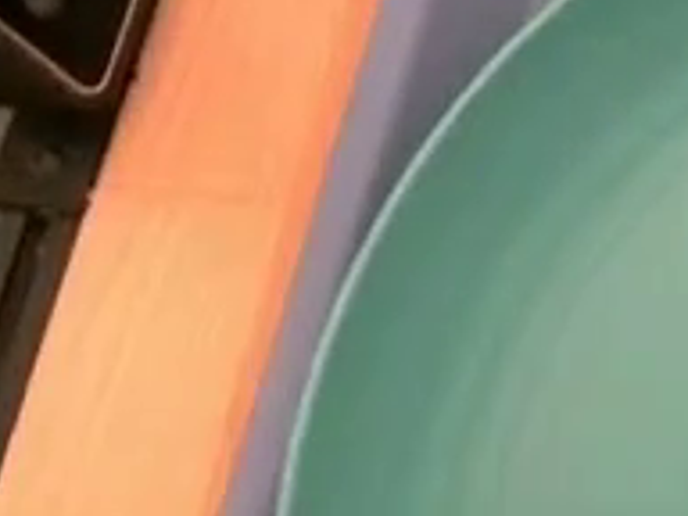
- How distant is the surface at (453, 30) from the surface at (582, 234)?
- That's roughly 5.2 centimetres.
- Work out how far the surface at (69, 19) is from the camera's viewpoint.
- It's about 25.6 centimetres away.
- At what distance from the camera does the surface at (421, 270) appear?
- Close to 18.0 centimetres.
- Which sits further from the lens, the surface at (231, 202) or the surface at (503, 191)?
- The surface at (231, 202) is the more distant one.
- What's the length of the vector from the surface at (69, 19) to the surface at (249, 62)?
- About 3.5 centimetres, straight-line.
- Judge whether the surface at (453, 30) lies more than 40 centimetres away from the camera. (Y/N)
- N
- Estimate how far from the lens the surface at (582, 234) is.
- That's 18.7 centimetres.
